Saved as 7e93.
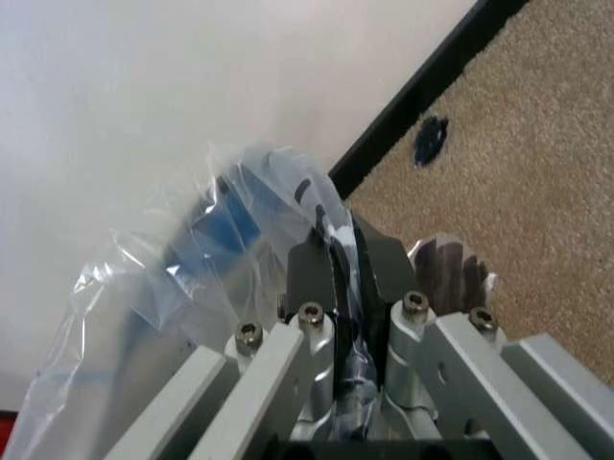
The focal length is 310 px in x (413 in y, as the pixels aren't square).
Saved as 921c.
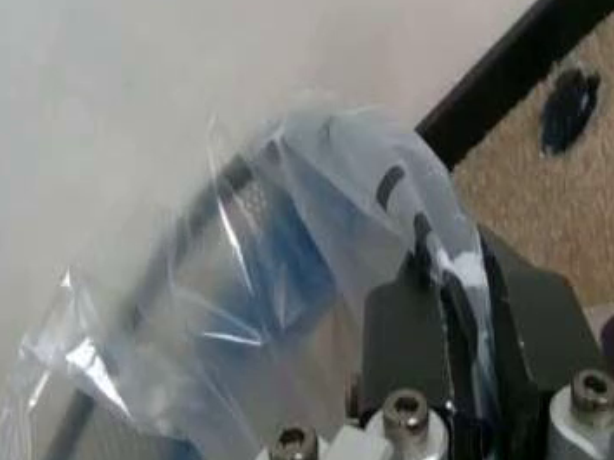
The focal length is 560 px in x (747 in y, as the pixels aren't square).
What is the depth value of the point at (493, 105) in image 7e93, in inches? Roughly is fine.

From where the picture was taken, the point at (493, 105) in image 7e93 is about 15 inches away.

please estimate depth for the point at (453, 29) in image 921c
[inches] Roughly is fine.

The z-distance from the camera to the point at (453, 29) in image 921c is 17 inches.

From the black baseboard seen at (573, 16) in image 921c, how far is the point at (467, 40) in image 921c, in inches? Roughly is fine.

A string stretched from the black baseboard seen at (573, 16) in image 921c to the point at (467, 40) in image 921c would measure 3 inches.

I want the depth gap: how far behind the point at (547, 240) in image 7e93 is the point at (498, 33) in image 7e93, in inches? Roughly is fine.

The depth of the point at (498, 33) in image 7e93 minus the depth of the point at (547, 240) in image 7e93 comes out to 4 inches.

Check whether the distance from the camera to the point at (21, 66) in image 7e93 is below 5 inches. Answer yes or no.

No

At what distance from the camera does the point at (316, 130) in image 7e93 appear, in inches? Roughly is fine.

The point at (316, 130) in image 7e93 has a depth from the camera of 18 inches.

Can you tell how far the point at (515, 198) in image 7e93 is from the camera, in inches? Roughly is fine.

The depth of the point at (515, 198) in image 7e93 is 13 inches.

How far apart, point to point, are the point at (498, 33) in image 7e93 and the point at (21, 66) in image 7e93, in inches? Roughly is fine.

Between the point at (498, 33) in image 7e93 and the point at (21, 66) in image 7e93, the distance is 22 inches.

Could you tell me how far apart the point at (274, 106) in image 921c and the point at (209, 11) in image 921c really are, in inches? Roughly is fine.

The actual distance between the point at (274, 106) in image 921c and the point at (209, 11) in image 921c is close to 3 inches.

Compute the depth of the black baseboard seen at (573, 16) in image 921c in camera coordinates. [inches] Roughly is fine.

The distance between the lens and the black baseboard seen at (573, 16) in image 921c is 17 inches.

